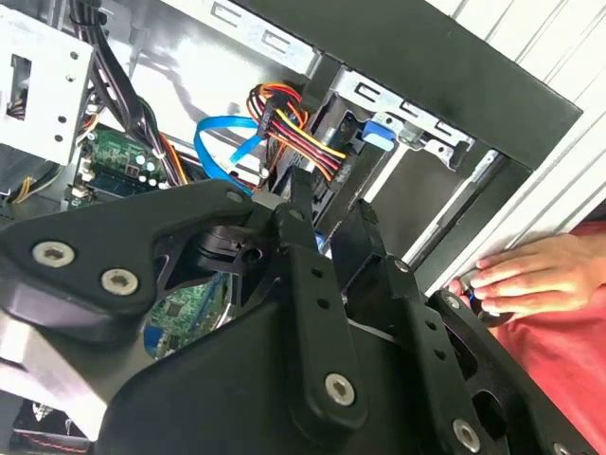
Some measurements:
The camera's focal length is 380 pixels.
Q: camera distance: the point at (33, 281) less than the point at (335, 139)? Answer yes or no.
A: Yes
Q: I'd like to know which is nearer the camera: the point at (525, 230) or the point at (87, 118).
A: point at (87, 118)
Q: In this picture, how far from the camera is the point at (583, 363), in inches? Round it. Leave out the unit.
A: 23
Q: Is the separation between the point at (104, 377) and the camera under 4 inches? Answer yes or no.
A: Yes
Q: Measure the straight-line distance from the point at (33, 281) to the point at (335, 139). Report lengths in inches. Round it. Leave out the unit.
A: 7
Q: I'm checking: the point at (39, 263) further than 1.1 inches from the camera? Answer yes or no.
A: Yes
